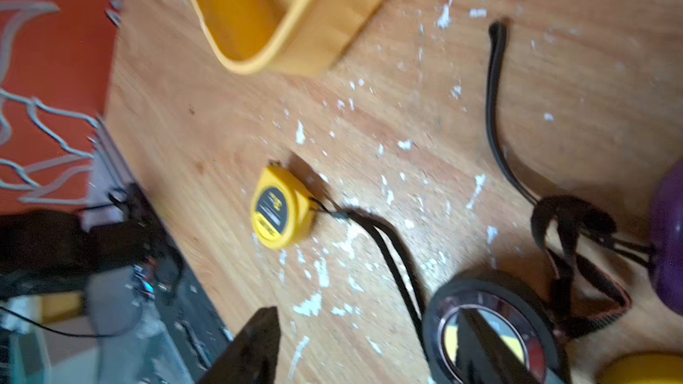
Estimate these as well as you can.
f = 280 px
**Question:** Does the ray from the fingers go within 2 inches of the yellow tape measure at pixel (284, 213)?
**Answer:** Nope.

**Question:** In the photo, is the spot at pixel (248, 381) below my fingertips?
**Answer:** Yep.

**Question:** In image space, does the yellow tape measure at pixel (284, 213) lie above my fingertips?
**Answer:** Yep.

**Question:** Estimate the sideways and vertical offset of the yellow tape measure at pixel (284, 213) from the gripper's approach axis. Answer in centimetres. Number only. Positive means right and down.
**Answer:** [-7.1, 4.3]

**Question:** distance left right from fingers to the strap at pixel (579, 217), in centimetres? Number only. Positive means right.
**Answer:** 8.9

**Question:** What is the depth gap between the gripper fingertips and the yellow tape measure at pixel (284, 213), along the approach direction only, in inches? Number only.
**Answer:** 4.7

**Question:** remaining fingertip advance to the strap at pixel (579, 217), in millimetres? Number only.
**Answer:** 39

